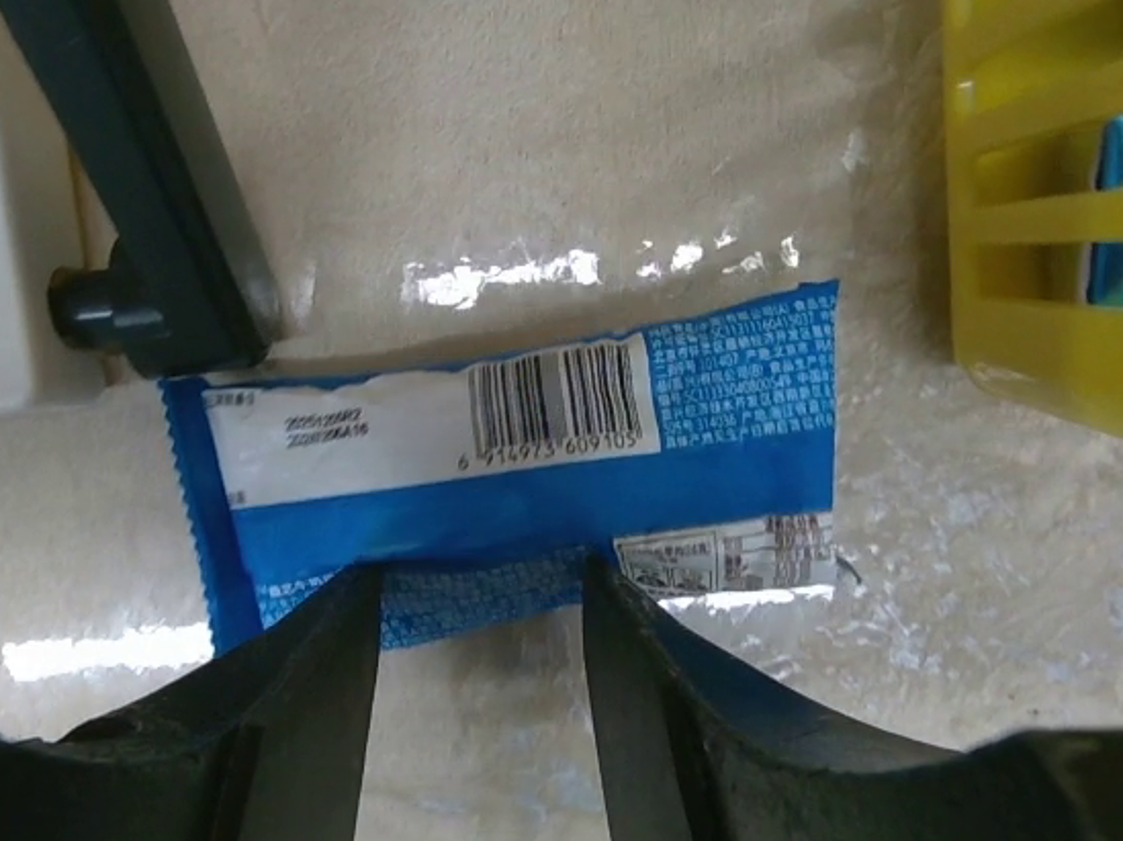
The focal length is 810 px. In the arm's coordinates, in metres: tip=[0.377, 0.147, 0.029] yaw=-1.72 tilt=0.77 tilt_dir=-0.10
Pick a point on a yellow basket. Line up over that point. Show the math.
Yellow basket: at (1034, 46)
Where the gripper would land: (477, 580)
Error right in the picture ≈ 0.080 m
Error up in the picture ≈ 0.084 m
Picture right, in the arm's axes = (cos(yaw), sin(yaw)) = (cos(-1.72), sin(-1.72)) = (-0.149, -0.989)
Picture up, in the arm's axes = (-sin(yaw), cos(yaw)) = (0.989, -0.149)
Move = error right · picture right + error up · picture up = 0.080 · (-0.149, -0.989) + 0.084 · (0.989, -0.149) = (0.071, -0.092) m
Target = tip + move = (0.377, 0.147) + (0.071, -0.092) = (0.448, 0.055) m
Distance to move = √(0.071² + (-0.092)²) = 0.116 m
Lined up to begin with (within 0.02 m)? 0.116 ≥ 0.02, so no
